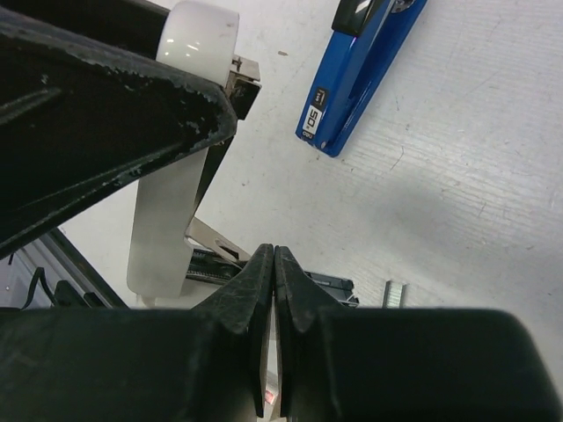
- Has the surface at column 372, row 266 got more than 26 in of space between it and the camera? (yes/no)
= No
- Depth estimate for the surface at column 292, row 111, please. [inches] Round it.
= 13
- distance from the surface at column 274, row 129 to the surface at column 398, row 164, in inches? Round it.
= 5
